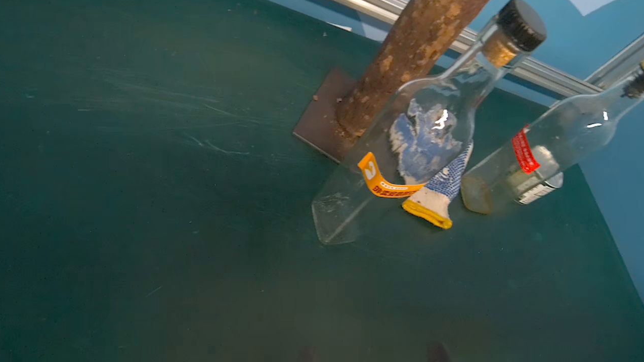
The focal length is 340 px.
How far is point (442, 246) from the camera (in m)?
0.432
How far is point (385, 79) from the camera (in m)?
0.362
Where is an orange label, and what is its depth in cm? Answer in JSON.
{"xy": [392, 191], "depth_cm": 27.3}
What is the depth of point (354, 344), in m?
0.324
